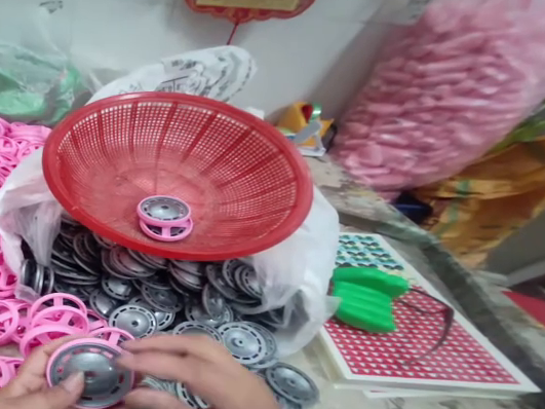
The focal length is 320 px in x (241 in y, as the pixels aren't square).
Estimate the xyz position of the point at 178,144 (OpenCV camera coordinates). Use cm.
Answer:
(-11.9, -11.9, 48.6)

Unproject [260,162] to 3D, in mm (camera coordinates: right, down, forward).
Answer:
(-15, -71, 480)

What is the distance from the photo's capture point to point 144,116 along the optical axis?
1.443 ft

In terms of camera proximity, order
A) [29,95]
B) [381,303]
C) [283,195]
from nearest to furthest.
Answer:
[283,195], [381,303], [29,95]

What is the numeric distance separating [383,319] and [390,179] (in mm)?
795

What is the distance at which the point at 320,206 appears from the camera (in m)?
0.56

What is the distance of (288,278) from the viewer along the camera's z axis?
400 mm

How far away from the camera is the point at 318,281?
43.4 cm

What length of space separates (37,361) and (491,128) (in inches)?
49.67

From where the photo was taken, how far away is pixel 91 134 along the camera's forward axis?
387mm

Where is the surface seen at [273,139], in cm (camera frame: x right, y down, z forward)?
(-0.3, -10.2, 46.9)

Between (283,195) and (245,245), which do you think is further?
(283,195)

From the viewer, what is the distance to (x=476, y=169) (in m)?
1.60

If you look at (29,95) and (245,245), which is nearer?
(245,245)

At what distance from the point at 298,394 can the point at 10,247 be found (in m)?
0.38

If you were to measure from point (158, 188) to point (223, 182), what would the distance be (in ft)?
0.29

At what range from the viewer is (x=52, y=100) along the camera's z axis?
0.66 meters

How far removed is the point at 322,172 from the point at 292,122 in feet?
0.93

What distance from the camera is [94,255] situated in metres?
0.35

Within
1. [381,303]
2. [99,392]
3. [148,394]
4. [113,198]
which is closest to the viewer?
[148,394]

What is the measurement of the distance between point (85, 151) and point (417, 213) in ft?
4.37

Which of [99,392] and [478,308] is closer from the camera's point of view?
[99,392]

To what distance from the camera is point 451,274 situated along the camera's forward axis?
2.397 ft
